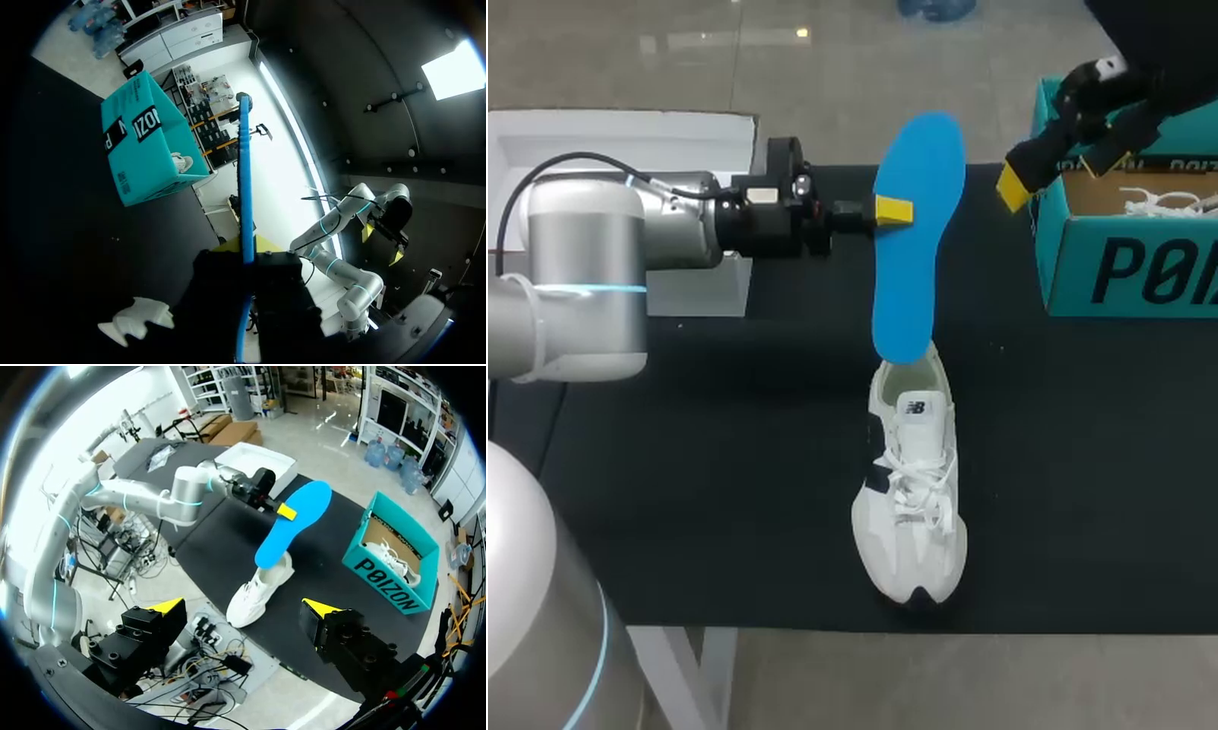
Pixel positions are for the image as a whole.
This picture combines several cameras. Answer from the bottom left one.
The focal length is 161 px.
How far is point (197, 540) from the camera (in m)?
0.681
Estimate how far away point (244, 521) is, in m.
0.669
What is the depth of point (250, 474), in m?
0.783
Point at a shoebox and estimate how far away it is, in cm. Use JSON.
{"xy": [379, 580], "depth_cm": 38.5}
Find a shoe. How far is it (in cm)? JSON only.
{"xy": [254, 594], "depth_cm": 42.8}
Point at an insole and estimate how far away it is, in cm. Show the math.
Pixel: (291, 522)
Opposite edges: (278, 510), (300, 532)
Apparent size = √((300 − 278)² + (532 − 510)²) = 31 px
True size ≈ 7.1 cm
Depth = focal length × true size ÷ apparent size = 161 × 7.1 ÷ 31 = 36.9 cm
